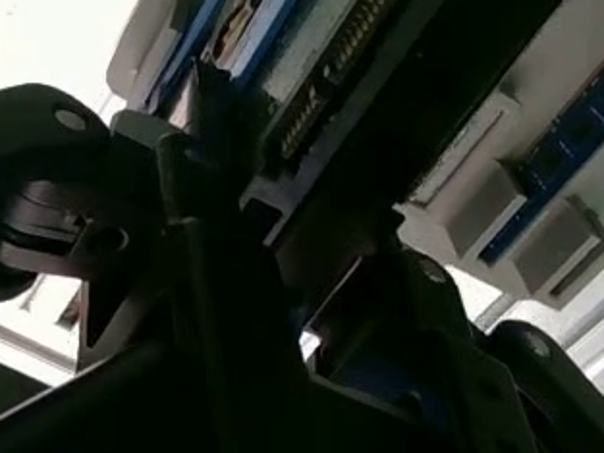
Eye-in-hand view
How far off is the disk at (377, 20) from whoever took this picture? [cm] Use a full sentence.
The disk at (377, 20) appears at a camera distance of 11.3 cm.
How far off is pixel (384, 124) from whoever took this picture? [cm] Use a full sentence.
Pixel (384, 124) appears at a camera distance of 11.7 cm.
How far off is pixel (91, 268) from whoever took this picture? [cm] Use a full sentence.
Pixel (91, 268) appears at a camera distance of 10.9 cm.
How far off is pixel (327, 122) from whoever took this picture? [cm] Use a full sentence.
Pixel (327, 122) appears at a camera distance of 12.1 cm.
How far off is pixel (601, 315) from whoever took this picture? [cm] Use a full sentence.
Pixel (601, 315) appears at a camera distance of 36.5 cm.
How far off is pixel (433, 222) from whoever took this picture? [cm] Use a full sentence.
Pixel (433, 222) appears at a camera distance of 31.4 cm.
